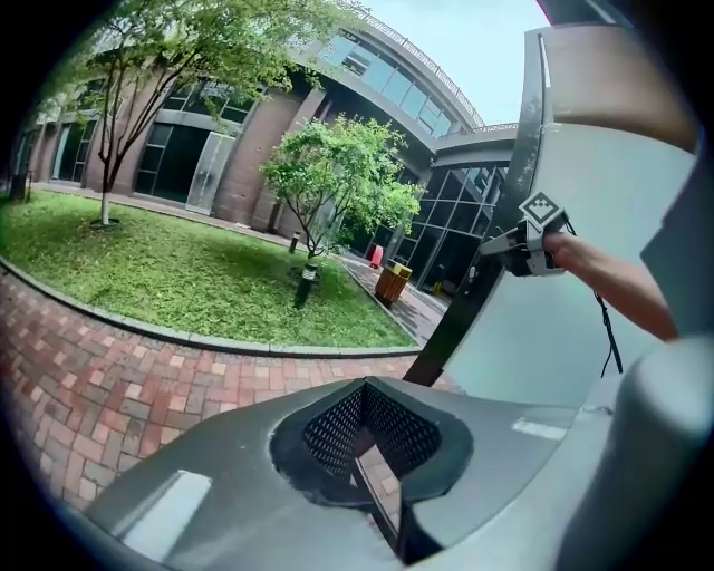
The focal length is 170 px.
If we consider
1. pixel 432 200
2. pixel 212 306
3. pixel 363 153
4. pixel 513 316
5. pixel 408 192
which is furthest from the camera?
pixel 432 200

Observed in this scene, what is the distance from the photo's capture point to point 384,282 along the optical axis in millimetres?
3180

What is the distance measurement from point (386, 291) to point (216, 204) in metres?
5.696

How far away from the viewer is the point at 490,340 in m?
0.361

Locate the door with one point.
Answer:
[524,336]

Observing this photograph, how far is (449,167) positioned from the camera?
16.692ft

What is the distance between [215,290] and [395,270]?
2.752 meters

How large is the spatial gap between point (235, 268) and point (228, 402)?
1.883m

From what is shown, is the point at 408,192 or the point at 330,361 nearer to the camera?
the point at 330,361

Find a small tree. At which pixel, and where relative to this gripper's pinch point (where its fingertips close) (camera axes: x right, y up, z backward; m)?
(336,180), offset (-0.304, 1.367, -1.756)

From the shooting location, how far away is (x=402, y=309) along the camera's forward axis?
3.231 m

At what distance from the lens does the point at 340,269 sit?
170.54 inches

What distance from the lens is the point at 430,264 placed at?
563.2cm

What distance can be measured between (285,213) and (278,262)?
284.6cm

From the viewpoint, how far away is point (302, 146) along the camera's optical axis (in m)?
1.922

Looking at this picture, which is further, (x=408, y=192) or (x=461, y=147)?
(x=461, y=147)

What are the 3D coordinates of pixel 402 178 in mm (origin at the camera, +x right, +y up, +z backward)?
(1612, 4156, -5764)

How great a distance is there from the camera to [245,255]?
2.531 meters

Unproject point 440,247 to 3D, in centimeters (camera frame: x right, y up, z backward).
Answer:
(275.8, 136.4, -543.5)
